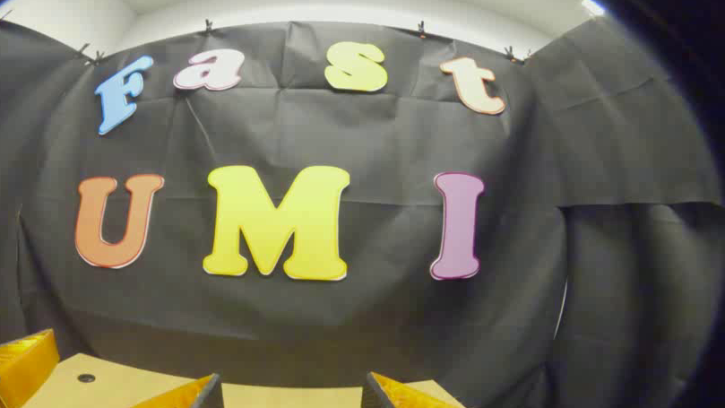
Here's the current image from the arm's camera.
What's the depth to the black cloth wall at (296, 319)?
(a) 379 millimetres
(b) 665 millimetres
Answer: b
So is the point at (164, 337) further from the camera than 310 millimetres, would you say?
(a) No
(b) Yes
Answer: b
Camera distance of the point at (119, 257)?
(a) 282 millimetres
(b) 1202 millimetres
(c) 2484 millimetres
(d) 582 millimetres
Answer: d
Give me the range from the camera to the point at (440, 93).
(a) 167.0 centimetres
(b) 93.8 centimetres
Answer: b
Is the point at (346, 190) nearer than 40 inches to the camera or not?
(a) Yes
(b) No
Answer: a
